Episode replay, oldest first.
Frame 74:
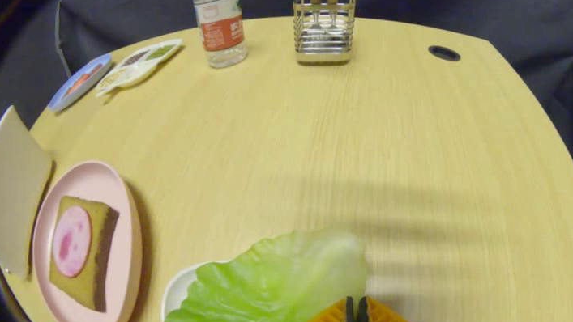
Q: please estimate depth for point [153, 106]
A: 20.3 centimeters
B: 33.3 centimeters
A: B
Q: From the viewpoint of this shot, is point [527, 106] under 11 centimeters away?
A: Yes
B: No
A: B
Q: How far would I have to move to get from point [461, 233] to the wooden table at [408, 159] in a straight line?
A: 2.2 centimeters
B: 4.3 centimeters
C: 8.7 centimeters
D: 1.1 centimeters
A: C
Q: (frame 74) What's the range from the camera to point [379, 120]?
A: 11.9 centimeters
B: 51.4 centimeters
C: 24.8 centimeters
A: C
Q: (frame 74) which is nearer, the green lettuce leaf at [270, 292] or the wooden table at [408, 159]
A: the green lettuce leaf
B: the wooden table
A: A
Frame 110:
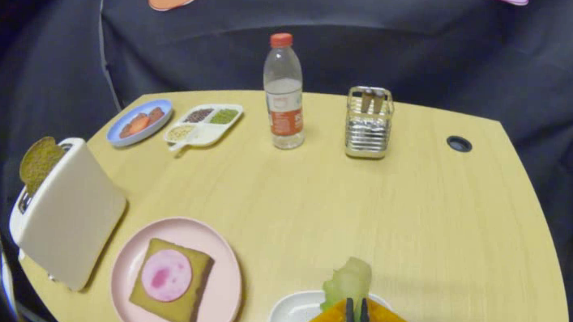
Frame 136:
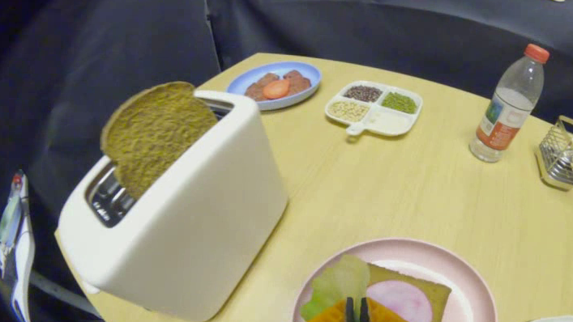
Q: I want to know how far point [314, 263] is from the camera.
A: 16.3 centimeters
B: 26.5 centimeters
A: B
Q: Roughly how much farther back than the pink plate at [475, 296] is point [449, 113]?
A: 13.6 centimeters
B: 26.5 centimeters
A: B
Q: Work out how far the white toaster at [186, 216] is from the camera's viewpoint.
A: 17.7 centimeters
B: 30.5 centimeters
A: A
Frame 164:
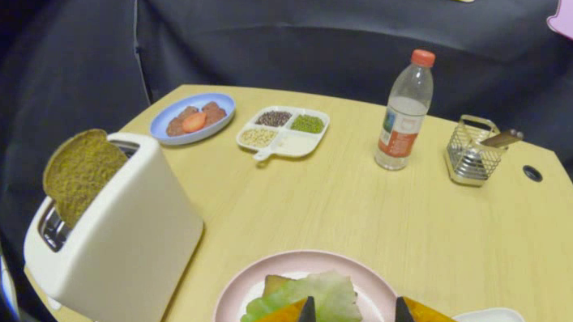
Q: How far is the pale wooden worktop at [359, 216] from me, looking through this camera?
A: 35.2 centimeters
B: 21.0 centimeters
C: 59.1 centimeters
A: A
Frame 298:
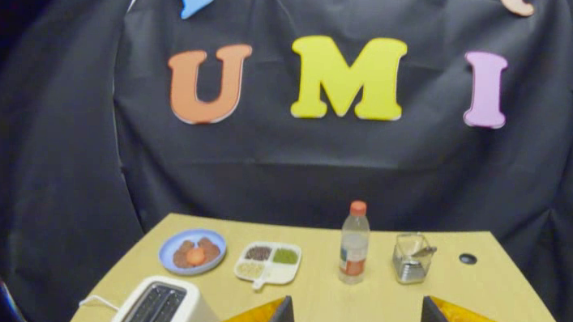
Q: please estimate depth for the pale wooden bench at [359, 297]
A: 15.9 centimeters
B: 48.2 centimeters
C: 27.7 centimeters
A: B
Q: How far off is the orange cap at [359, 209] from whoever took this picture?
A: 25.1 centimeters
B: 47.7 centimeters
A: B
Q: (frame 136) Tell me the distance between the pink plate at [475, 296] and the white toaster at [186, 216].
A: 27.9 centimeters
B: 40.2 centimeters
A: A
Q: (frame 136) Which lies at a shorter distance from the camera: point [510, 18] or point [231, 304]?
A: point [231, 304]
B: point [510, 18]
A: A
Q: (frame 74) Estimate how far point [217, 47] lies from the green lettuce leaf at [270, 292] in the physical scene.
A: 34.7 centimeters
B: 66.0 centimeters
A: A
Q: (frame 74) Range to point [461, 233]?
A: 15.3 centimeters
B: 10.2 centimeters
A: A
